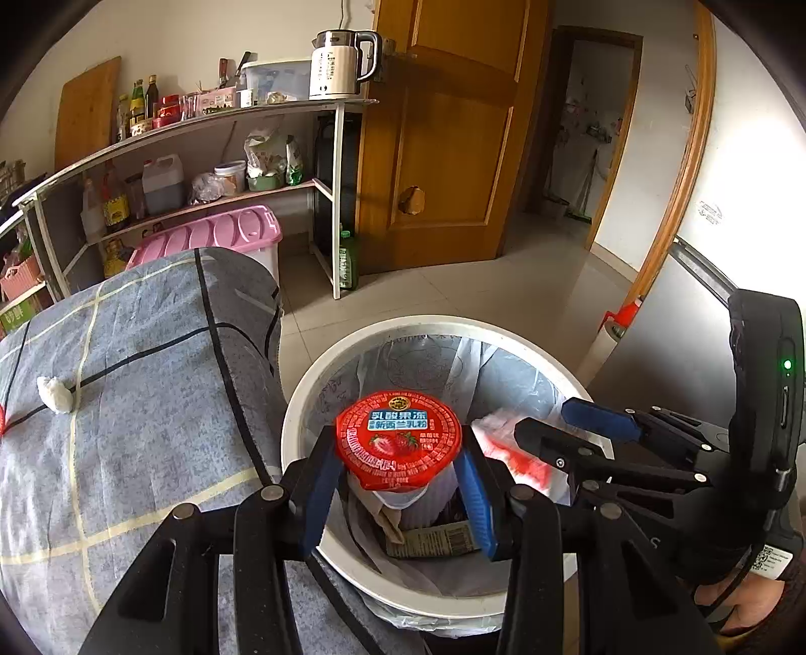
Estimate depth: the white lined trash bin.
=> around 20 cm
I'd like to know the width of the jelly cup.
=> around 5 cm
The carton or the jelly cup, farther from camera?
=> the carton
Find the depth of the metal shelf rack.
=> around 90 cm
